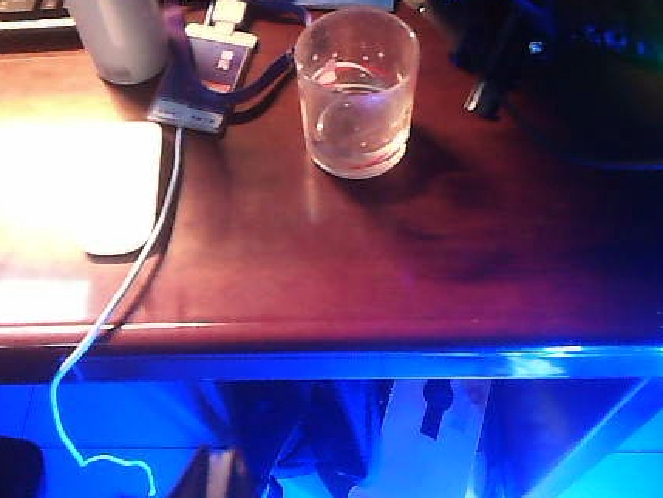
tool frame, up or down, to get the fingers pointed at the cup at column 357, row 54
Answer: In the end effector's frame, pointing straight at the cup at column 357, row 54 requires the gripper to move down.
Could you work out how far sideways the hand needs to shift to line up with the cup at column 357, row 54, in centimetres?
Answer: The arm's lateral step to align the jaws with the cup at column 357, row 54 is 5.4 centimetres to the right.
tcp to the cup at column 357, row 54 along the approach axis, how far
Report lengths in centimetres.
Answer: The forward distance from the fingertips along the gripper's axis to the cup at column 357, row 54 is 40.2 centimetres.
